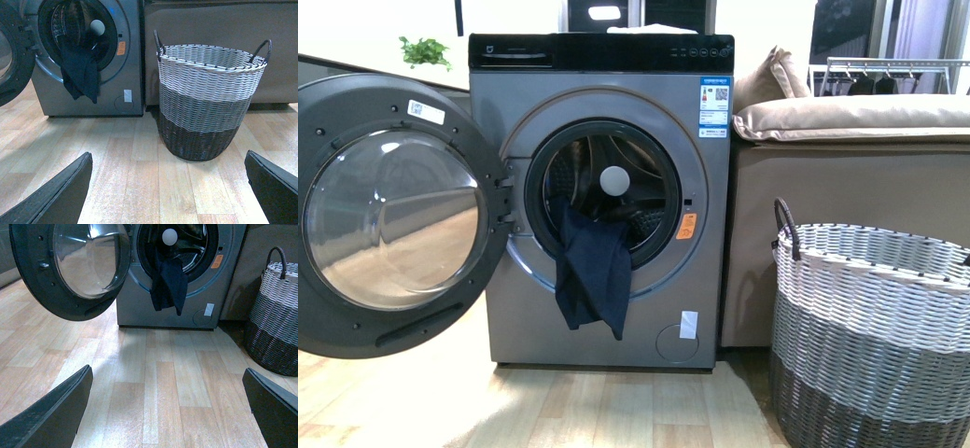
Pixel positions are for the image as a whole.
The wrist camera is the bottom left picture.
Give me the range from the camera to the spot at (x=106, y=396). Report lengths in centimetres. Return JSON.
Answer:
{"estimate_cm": 73.5}
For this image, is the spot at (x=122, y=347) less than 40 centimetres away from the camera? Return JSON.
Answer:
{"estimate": false}
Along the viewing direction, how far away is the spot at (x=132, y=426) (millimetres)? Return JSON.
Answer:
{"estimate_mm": 636}
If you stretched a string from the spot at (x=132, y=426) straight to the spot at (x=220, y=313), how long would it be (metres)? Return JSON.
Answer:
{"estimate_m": 0.813}
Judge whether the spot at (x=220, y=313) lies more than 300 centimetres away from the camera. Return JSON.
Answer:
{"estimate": false}
